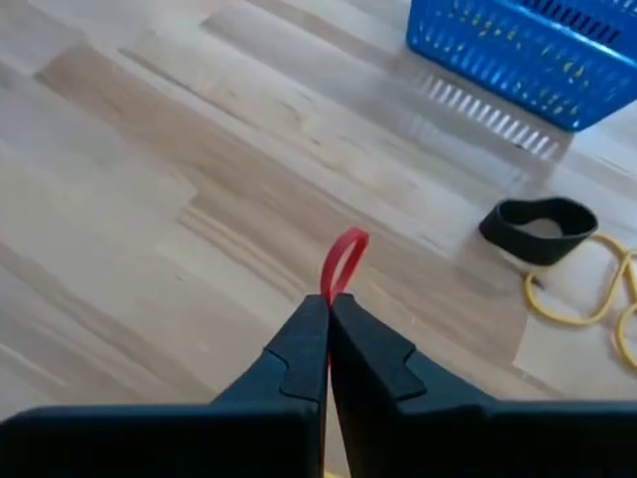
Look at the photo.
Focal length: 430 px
(1) The blue basket near column 548, row 48 nearer to the lens than the point at column 84, row 186? Reply YES or NO.
Solution: NO
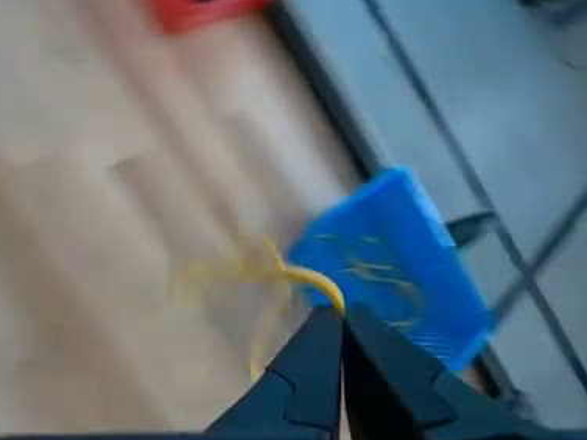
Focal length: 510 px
(2) The point at column 200, row 196 nearer to the lens than the point at column 556, row 72? Reply YES or NO.
Solution: YES
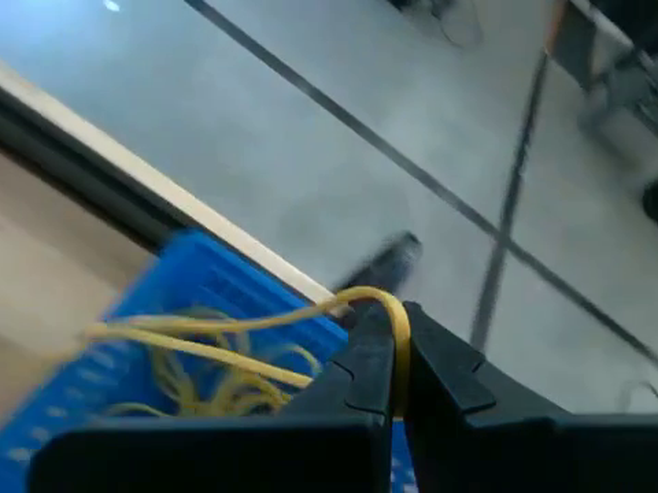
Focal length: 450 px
(3) The point at column 557, row 125 nearer to the lens than the point at column 646, row 155? Reply YES or NO.
Solution: YES
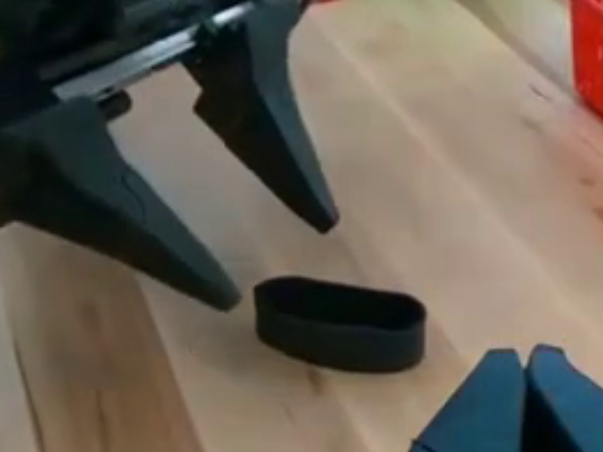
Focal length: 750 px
(4) The point at column 182, row 395 nearer to the lens than the point at column 542, row 129? Reply YES or NO.
Solution: YES
